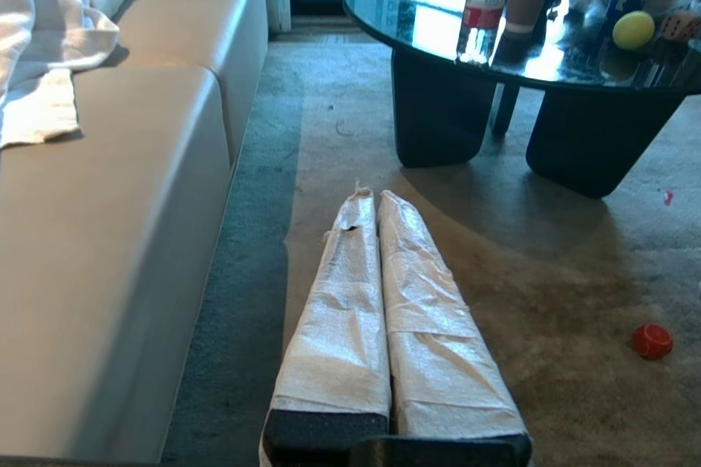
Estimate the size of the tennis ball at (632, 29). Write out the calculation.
True span ~ 6.7 cm
Opposite edges: (625, 14), (641, 46)
Apparent span = sqrt((641 - 625)**2 + (46 - 14)**2) = 36 px
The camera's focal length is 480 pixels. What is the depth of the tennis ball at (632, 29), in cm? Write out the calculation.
Distance from the camera = focal length * true span / apparent span = 480 * 6.7 / 36 = 89.3 cm
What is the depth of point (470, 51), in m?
0.86
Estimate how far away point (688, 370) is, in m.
0.90
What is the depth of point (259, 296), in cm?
102.5
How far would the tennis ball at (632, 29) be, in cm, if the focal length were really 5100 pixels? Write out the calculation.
Distance from the camera = focal length * true span / apparent span = 5100 * 6.7 / 36 = 949.2 cm
